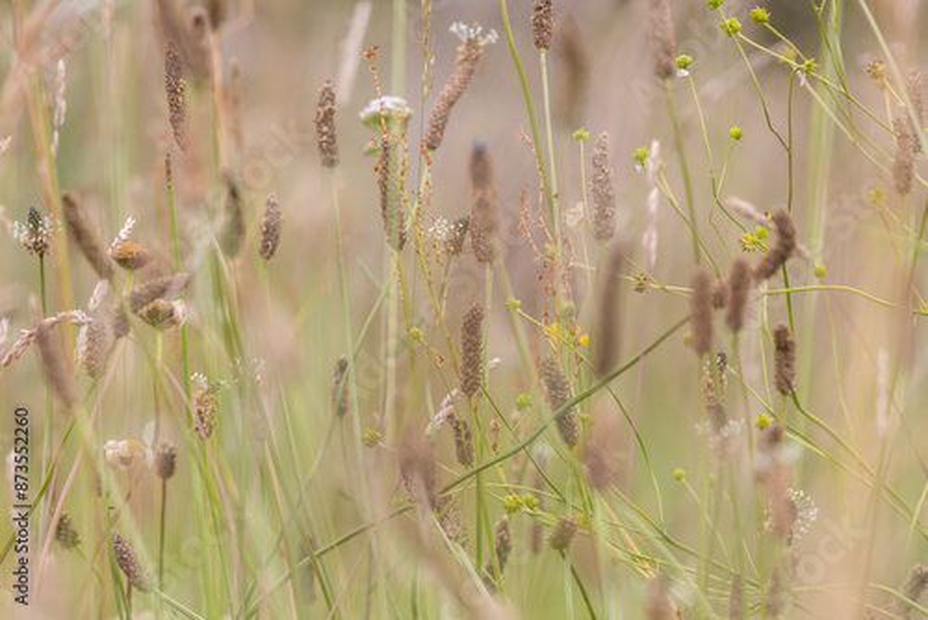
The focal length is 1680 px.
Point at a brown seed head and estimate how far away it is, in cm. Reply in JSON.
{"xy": [483, 205], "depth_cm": 47.3}
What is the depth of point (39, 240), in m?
0.57
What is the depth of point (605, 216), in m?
0.54
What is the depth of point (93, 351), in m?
0.53
